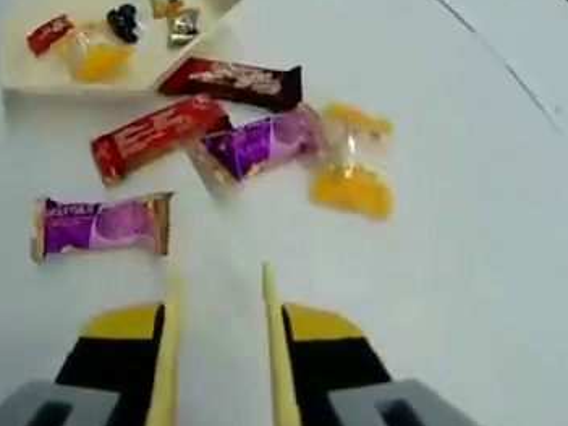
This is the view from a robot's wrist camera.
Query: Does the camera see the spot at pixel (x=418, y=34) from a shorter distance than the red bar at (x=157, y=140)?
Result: No.
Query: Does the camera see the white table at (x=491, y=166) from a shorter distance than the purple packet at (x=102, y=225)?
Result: No.
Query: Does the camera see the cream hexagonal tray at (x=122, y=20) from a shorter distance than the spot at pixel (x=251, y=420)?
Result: No.
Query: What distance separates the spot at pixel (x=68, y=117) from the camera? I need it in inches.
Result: The camera is 7.8 inches from the spot at pixel (x=68, y=117).
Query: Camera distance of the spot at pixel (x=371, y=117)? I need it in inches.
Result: The camera is 9.2 inches from the spot at pixel (x=371, y=117).
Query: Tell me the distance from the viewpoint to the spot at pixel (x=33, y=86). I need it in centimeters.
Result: Roughly 17.2 centimeters from the viewpoint.
